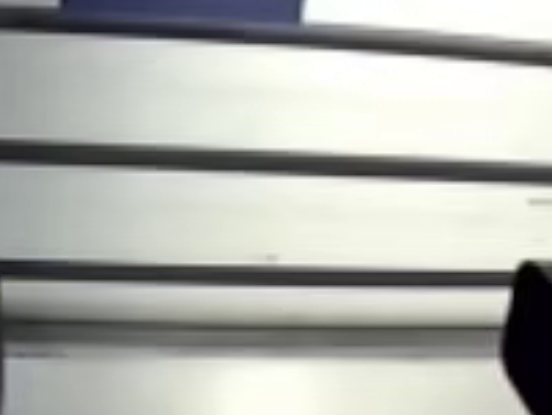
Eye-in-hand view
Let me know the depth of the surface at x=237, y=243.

39.4cm

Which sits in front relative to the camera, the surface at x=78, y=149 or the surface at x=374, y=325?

The surface at x=78, y=149

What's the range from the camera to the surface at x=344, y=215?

39.7cm

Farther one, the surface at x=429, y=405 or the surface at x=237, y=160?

The surface at x=429, y=405

